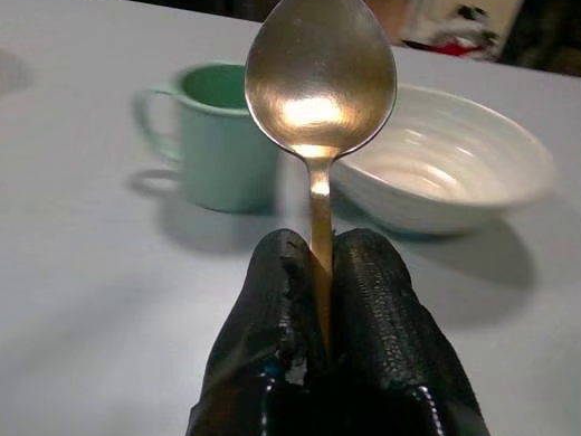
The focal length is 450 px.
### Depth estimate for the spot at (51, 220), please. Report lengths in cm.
Approx. 29.7 centimeters.

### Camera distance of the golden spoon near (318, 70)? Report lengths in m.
Approx. 0.130 meters.

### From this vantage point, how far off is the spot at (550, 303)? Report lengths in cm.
Approx. 28.9 centimeters.

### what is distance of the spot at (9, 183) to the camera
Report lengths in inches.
Approx. 12.7 inches.

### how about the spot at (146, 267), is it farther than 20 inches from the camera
No.

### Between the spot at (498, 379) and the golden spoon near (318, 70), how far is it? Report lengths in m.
Approx. 0.198 meters.

